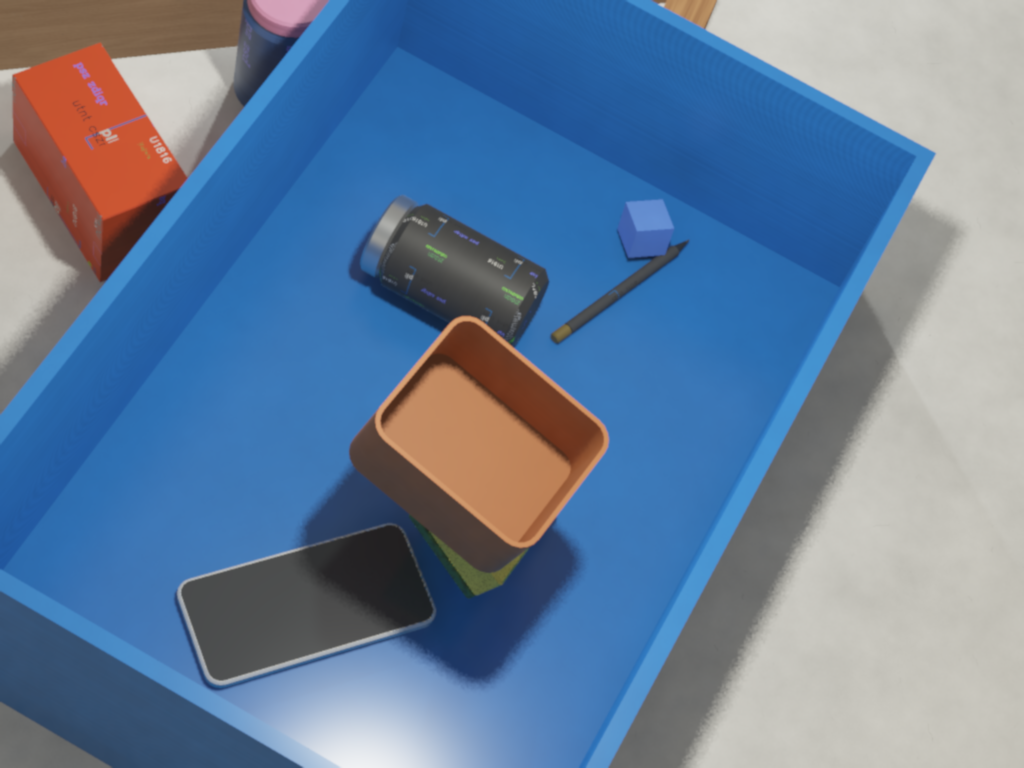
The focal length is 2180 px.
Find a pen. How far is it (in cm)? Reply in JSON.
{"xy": [616, 293], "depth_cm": 156.5}
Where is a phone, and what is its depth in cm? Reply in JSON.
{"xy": [305, 604], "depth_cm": 140.1}
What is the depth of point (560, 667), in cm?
142.2
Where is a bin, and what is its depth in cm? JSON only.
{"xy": [479, 446], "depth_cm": 137.7}
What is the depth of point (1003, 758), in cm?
145.2
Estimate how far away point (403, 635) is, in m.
1.412
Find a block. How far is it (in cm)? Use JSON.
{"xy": [645, 228], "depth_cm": 156.3}
